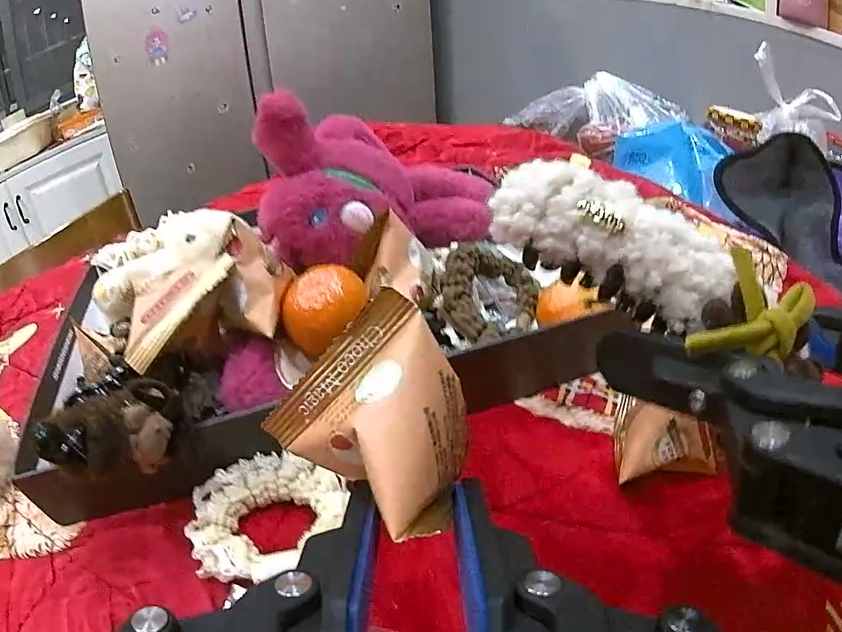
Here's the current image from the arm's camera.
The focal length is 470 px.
- If you use the cream scrunchie as a reference, is the black box at [504, 371] on the left or the right in the photo?
A) left
B) right
- B
- How do I get the snack packet at [380, 412] to the location of the magenta plush at [337, 179]? Answer in camera directions: left/right, up/down, forward/back.
A) left by 1 inch, then down by 4 inches, then forward by 5 inches
B) left by 1 inch, then up by 4 inches, then forward by 5 inches
C) right by 1 inch, then up by 4 inches, then forward by 5 inches
D) right by 1 inch, then down by 4 inches, then forward by 5 inches
- B
- To reach the black box at [504, 371], which is stationary, would the snack packet move closer to the camera or farther from the camera?
A) farther
B) closer
- A
